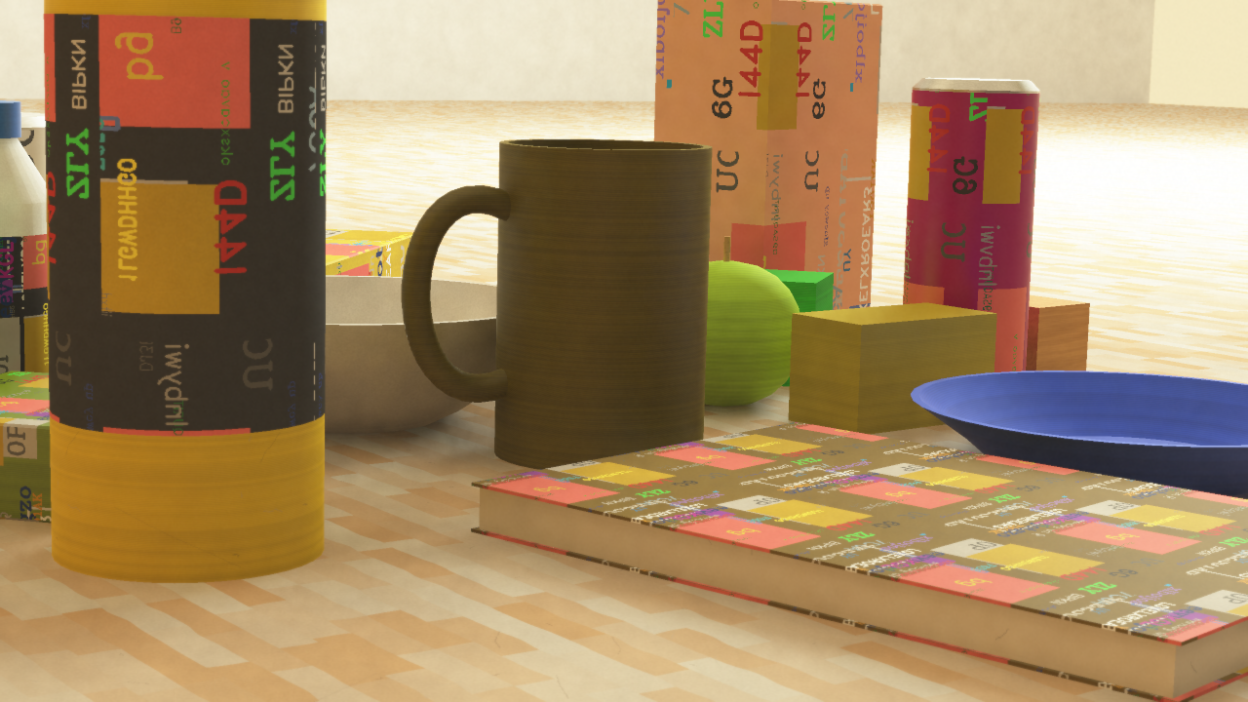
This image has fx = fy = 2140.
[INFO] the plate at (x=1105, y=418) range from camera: 81.3 cm.
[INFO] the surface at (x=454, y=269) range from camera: 136.0 cm.
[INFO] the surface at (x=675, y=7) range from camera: 98.8 cm.
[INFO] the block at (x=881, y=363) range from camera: 81.8 cm.
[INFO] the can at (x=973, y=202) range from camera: 88.1 cm.
